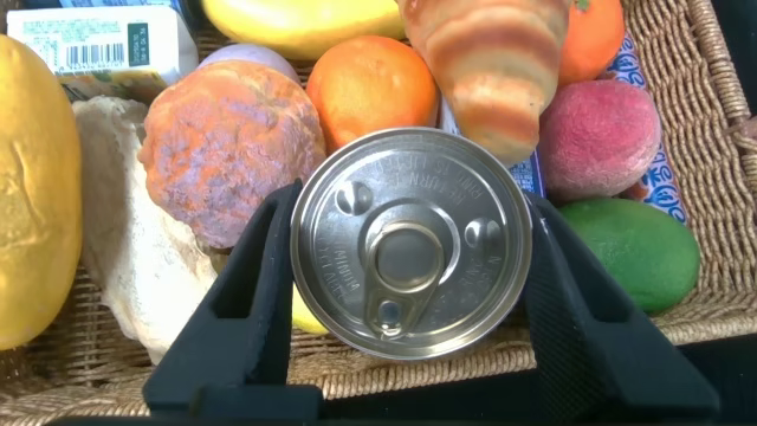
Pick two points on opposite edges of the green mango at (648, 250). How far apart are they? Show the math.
Actual size ≈ 5.9 cm
Edges: (606, 199), (685, 296)
Apparent size = √((685 - 606)² + (296 - 199)²) = 125 px
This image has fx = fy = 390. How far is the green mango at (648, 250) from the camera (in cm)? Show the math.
Depth = focal length · actual size / apparent size = 390 · 5.9 / 125 = 18.4 cm
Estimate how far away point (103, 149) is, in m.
0.182
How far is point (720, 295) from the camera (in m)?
0.211
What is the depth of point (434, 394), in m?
0.220
